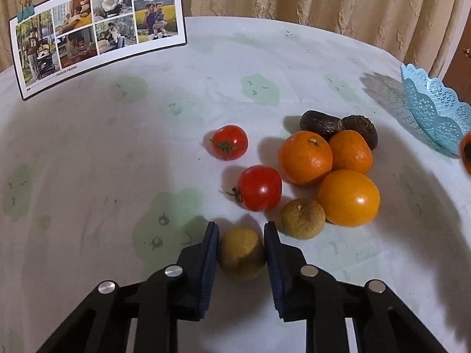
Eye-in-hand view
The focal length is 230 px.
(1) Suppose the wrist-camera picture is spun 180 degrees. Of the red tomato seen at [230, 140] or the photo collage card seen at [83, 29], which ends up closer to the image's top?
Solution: the red tomato
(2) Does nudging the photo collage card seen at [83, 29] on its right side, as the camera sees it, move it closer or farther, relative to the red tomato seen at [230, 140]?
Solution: farther
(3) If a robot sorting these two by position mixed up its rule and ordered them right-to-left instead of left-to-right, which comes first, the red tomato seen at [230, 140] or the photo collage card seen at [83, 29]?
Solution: the red tomato
